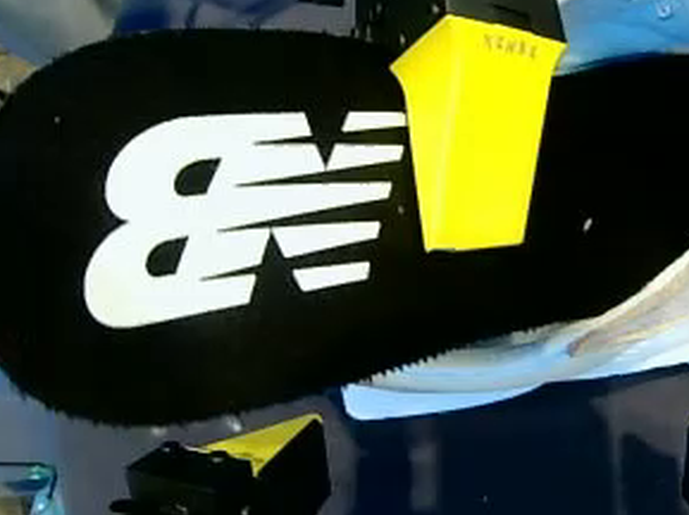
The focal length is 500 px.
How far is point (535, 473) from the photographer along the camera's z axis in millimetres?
170

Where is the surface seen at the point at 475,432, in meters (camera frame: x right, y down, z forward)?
(0.048, 0.069, 0.183)

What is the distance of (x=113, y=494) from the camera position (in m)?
0.238

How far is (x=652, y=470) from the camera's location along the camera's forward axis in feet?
0.503

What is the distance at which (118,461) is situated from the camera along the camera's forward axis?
0.240 meters

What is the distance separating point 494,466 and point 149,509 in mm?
144

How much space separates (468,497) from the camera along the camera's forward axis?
177 mm

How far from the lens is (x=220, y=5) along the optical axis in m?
0.308

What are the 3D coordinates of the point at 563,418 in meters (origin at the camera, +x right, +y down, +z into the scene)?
(0.081, 0.063, 0.172)

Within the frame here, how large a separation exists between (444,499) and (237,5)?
12.12 inches

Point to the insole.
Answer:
(227,253)

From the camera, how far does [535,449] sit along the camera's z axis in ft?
0.567

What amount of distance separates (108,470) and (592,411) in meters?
0.249

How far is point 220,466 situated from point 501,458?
13.2 cm

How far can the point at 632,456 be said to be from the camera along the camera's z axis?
15.8 cm
